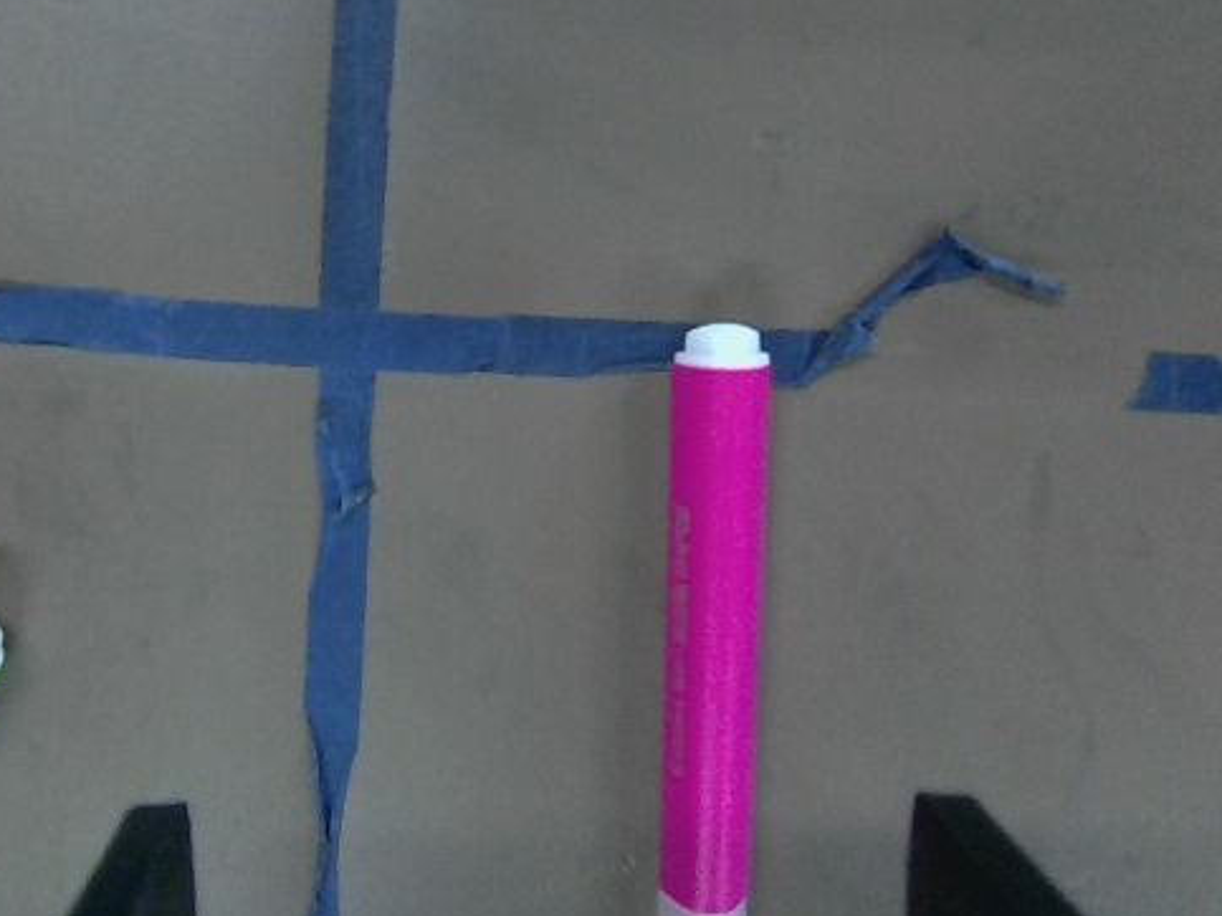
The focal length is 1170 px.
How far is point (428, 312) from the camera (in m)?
0.197
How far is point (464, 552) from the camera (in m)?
0.202
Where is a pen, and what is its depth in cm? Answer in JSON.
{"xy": [719, 368], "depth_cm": 18.8}
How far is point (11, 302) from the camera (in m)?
0.196
